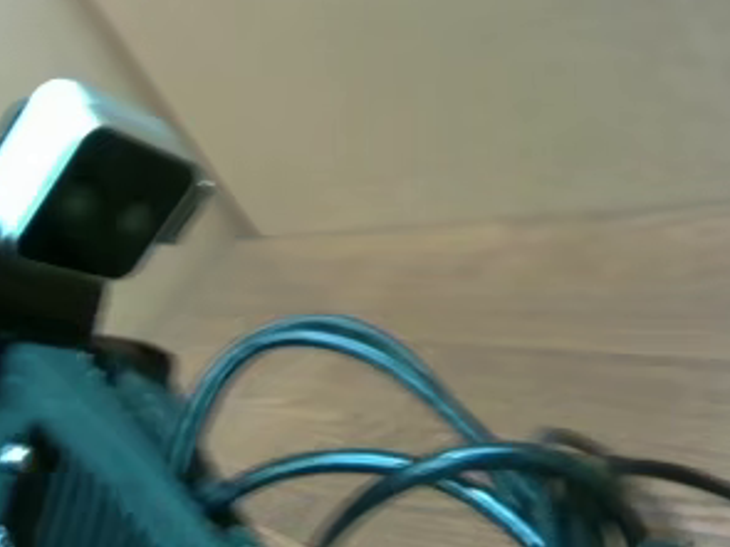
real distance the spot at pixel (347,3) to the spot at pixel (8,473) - 63.0 cm
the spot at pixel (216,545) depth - 16.7 cm
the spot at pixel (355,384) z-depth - 72.6 cm
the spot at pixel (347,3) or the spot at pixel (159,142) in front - The spot at pixel (159,142)
